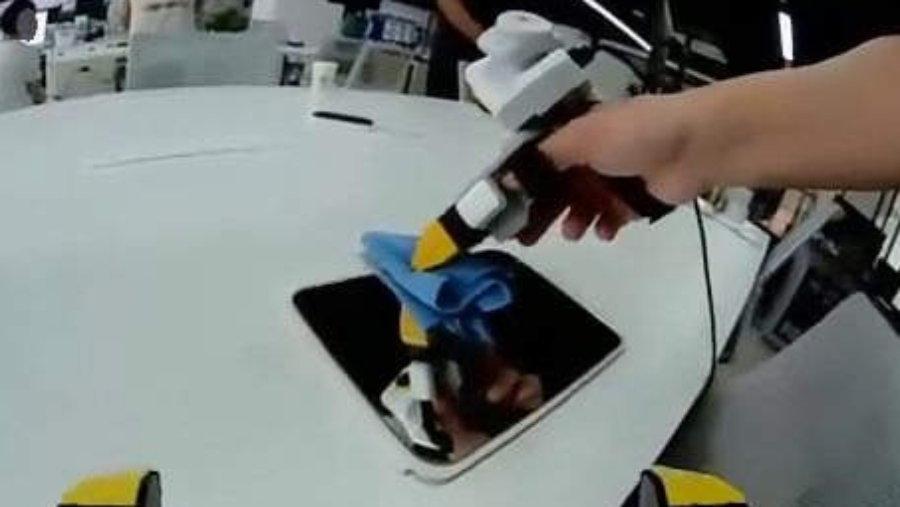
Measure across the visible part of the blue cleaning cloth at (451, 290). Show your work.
Actual size ≈ 10.4 cm
Endpoints: (376, 272), (505, 304)
Size in pixels = √((505 − 376)² + (304 − 272)²) = 133 px
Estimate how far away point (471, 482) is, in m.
0.205
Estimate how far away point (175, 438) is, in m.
0.185
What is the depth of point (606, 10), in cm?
347.9
